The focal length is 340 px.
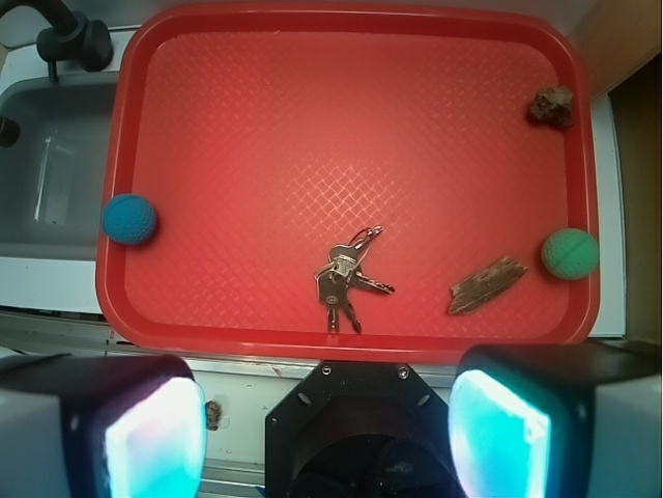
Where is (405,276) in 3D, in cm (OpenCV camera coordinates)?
(8.0, 2.0, 30.2)

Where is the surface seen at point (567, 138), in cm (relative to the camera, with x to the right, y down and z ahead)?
(24.0, -11.0, 30.7)

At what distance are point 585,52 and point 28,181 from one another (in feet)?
1.915

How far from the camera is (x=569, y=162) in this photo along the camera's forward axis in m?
0.307

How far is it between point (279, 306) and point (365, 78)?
0.752 feet

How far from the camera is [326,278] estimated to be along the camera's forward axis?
11.72 inches

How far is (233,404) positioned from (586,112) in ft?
1.378

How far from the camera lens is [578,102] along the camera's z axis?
29.7 cm

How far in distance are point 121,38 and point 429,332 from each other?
17.14 inches

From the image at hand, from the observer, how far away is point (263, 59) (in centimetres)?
32.6

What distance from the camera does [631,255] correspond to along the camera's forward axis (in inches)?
11.88

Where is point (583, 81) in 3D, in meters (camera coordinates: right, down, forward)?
(0.256, -0.164, 0.298)

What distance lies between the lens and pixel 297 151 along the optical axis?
0.315 meters

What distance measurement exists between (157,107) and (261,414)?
304 mm

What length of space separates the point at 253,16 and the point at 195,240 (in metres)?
0.225

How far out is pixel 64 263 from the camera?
330 mm

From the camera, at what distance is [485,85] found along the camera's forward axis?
319 millimetres

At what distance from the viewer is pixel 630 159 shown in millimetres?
303
